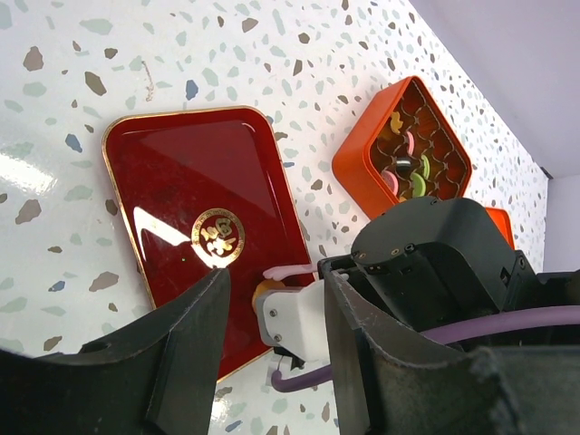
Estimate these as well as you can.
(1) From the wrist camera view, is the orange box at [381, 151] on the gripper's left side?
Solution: No
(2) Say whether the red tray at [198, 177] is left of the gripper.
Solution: Yes
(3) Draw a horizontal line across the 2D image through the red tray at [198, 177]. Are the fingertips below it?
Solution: Yes.
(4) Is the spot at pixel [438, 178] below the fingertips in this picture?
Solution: No.
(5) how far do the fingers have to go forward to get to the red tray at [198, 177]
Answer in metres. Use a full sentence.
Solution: Only counting the approach direction, the red tray at [198, 177] is forward of the fingertip plane by 0.176 m.
